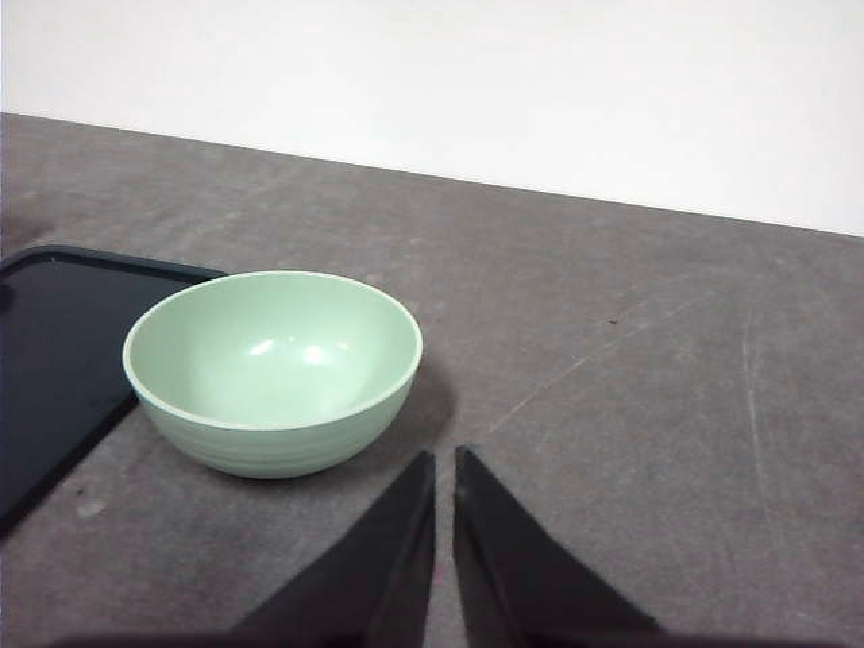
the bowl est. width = 122 millimetres
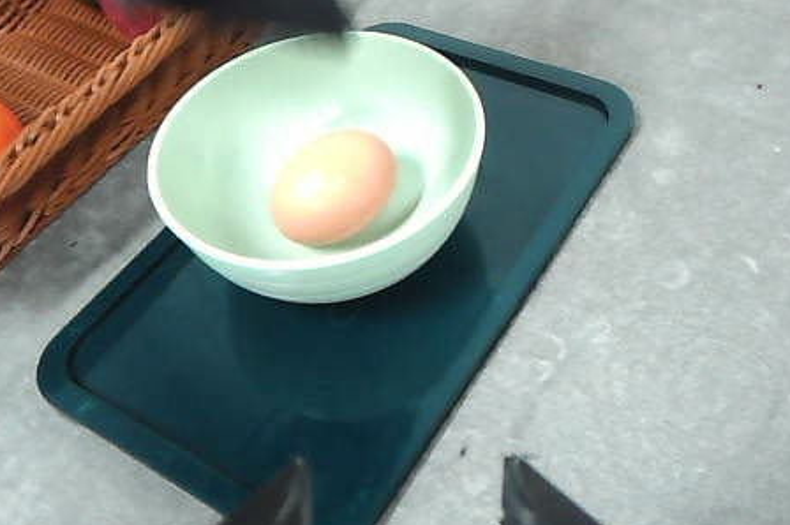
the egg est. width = 59 millimetres
